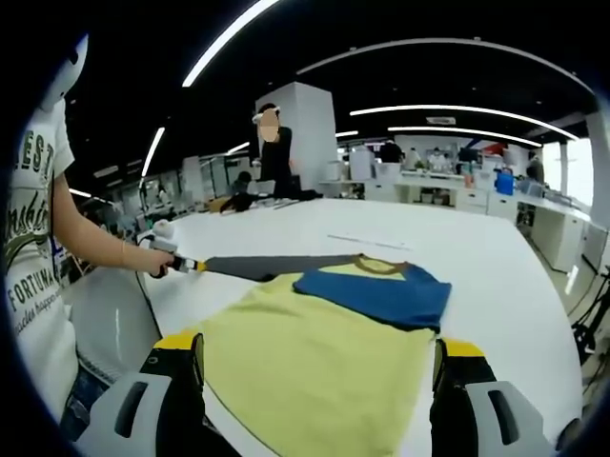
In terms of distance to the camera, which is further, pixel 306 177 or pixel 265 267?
pixel 306 177

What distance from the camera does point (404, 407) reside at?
15.2 centimetres

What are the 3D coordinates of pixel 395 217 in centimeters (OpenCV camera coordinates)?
(33.4, -11.8, 80.3)

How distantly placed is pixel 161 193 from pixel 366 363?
554.0 centimetres

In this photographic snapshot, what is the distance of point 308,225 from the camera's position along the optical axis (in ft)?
2.67

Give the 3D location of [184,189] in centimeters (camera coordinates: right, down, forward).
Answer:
(-331.8, -140.9, 419.5)

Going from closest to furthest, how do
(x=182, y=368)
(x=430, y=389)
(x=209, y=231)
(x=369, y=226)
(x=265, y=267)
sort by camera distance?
(x=182, y=368), (x=430, y=389), (x=265, y=267), (x=369, y=226), (x=209, y=231)

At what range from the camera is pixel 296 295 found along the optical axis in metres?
0.38

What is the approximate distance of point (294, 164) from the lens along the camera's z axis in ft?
9.82

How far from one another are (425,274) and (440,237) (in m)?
0.25

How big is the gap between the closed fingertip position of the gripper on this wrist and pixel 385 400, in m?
0.14

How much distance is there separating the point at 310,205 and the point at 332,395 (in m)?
1.09

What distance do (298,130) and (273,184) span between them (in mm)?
1539

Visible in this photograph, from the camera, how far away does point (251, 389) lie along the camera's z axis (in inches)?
7.86

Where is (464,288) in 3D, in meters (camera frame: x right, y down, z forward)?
(0.286, 0.084, 0.307)

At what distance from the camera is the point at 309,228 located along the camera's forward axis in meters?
0.77

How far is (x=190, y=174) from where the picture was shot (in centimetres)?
421.6

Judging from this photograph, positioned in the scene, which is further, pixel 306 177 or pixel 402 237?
pixel 306 177

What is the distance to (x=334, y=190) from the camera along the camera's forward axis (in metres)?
3.03

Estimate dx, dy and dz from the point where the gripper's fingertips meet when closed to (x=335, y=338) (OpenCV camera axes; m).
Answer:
(0.018, 0.080, 0.144)

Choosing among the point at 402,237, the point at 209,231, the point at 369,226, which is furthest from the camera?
the point at 209,231

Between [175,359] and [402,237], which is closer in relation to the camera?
[175,359]

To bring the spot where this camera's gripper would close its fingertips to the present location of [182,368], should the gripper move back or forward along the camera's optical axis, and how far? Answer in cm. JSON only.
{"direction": "back", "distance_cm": 6.6}

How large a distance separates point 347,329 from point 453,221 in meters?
0.70

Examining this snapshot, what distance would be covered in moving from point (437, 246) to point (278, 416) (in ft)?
1.80

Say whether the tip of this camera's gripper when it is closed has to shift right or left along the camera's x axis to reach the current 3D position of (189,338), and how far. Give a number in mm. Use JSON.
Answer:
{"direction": "left", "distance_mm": 80}

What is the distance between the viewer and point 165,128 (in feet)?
9.15
